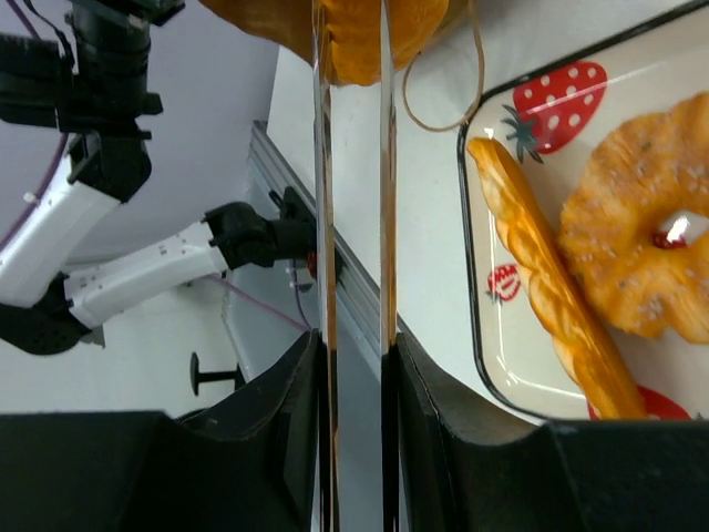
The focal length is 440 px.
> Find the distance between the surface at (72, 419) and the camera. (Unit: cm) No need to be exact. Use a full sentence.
The estimated depth of the surface at (72, 419) from the camera is 3cm.
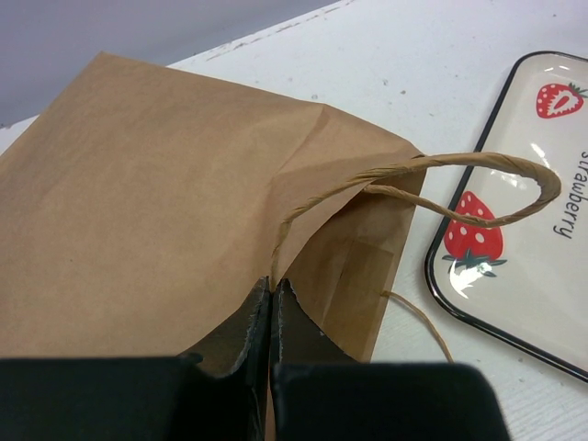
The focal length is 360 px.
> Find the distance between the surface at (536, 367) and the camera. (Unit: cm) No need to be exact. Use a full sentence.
The estimated depth of the surface at (536, 367) from the camera is 28cm.
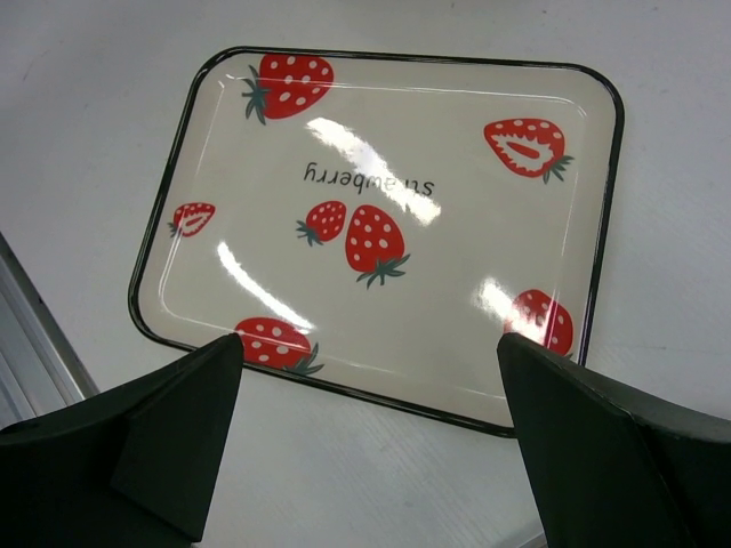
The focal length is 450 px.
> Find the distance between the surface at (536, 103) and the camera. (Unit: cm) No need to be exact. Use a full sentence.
The estimated depth of the surface at (536, 103) from the camera is 33cm.
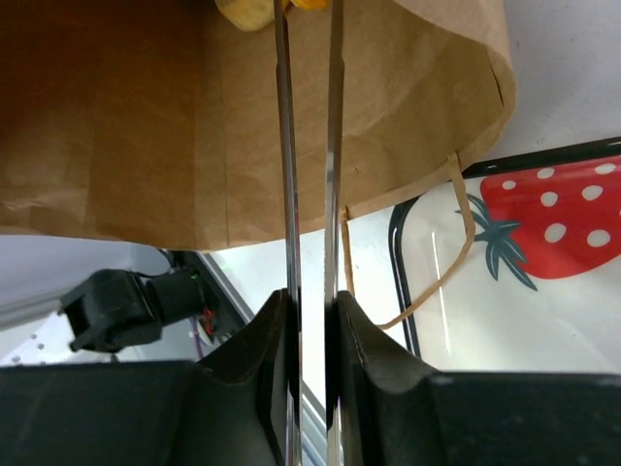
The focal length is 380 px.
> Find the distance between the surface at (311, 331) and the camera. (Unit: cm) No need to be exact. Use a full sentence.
The estimated depth of the surface at (311, 331) from the camera is 34cm.
